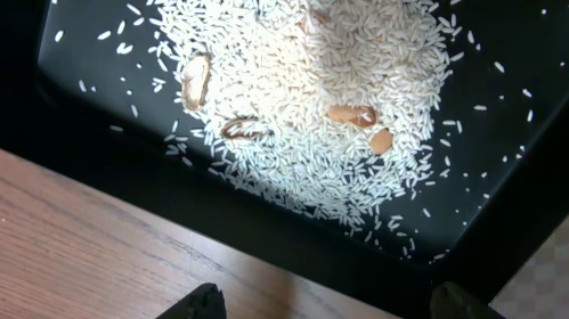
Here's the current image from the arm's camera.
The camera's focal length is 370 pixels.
Input: Along the gripper's pointing direction, how far is the fingertip plane from the black tray @ (27,112)?
a: 10.4 cm b: 2.5 cm c: 6.4 cm d: 4.0 cm
Output: a: 10.4 cm
Input: To point directly at the black tray @ (27,112), which way does the arm need to shift in the wrist camera view, upward or downward?
a: up b: down
Output: a: up
Input: Relative to the gripper, how far over to the left or right is the black tray @ (27,112)?
a: left: 14.6 cm b: right: 14.6 cm
Output: a: left: 14.6 cm
